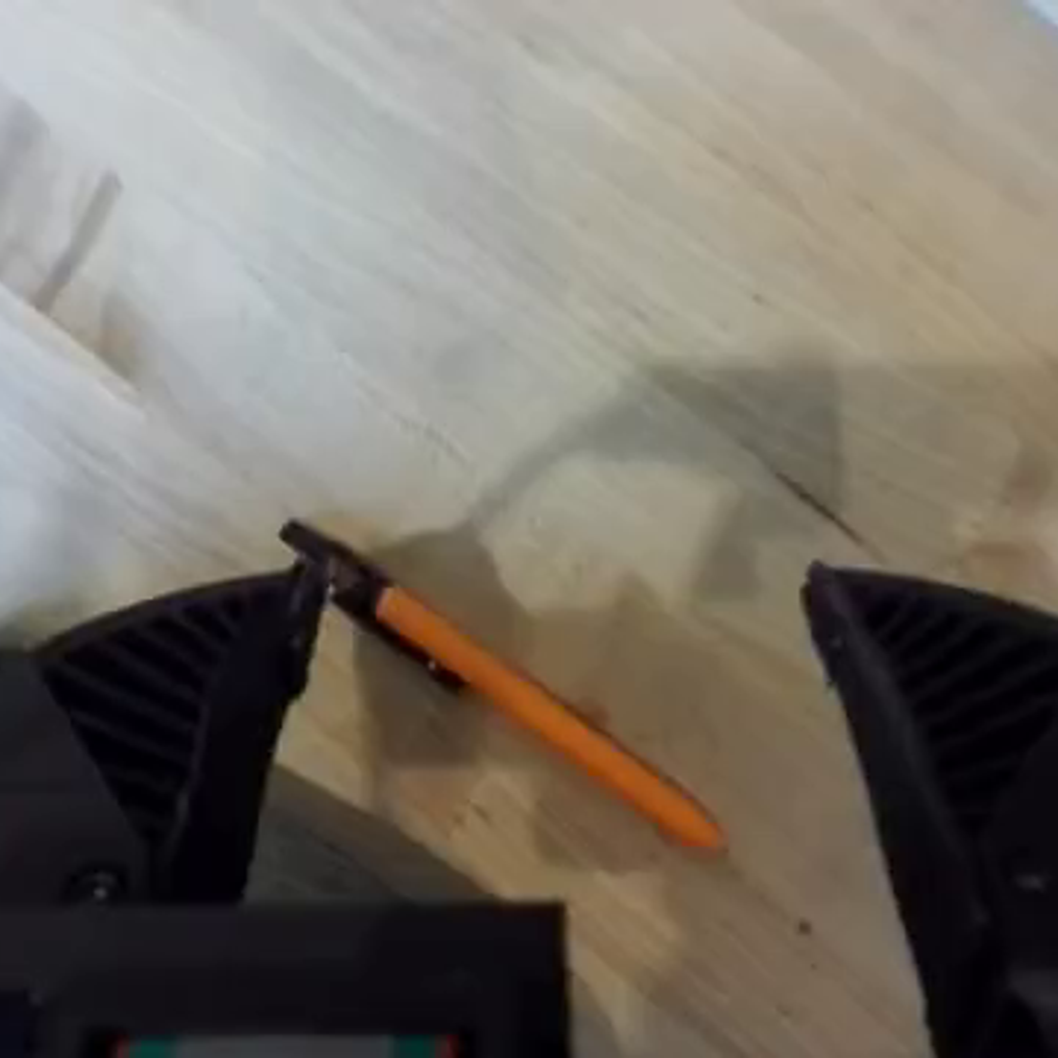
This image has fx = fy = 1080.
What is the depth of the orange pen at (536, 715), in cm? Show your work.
Real span ≈ 14.7 cm
Opposite edges: (283, 535), (721, 847)
Span in pixels = √((721 - 283)² + (847 - 535)²) = 538 px
Distance = focal length × real span / span in pixels = 1080 × 14.7 / 538 = 29.5 cm
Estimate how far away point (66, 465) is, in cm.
31.3
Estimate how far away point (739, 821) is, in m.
0.29
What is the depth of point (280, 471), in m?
0.30
